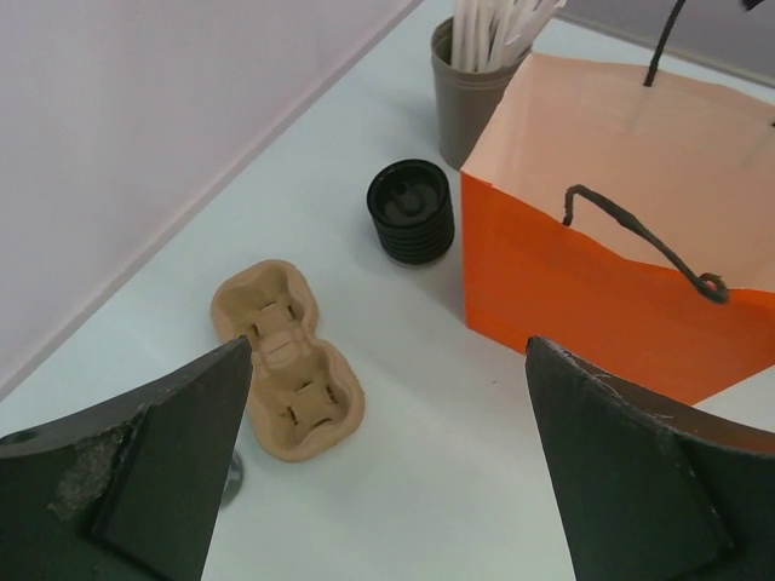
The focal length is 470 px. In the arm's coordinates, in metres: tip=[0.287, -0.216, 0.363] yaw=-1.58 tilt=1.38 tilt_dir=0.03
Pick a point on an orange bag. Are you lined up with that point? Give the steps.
Orange bag: at (676, 151)
Where the gripper would land, going straight down: (449, 482)
Offset right in the picture ≈ 0.178 m
Offset up in the picture ≈ 0.182 m
Picture right, in the arm's axes = (cos(yaw), sin(yaw)) = (cos(-1.58), sin(-1.58)) = (-0.009, -1.000)
Picture up, in the arm's axes = (-sin(yaw), cos(yaw)) = (1.000, -0.009)
Move = offset right * picture right + offset up * picture up = 0.178 * (-0.009, -1.000) + 0.182 * (1.000, -0.009) = (0.180, -0.180) m
New position = tip + move = (0.287, -0.216) + (0.180, -0.180) = (0.467, -0.396) m
Length of the move = sqrt(0.180^2 + (-0.180)^2) = 0.255 m
Lined up (within 0.02 m)? 0.255 >= 0.02, so no
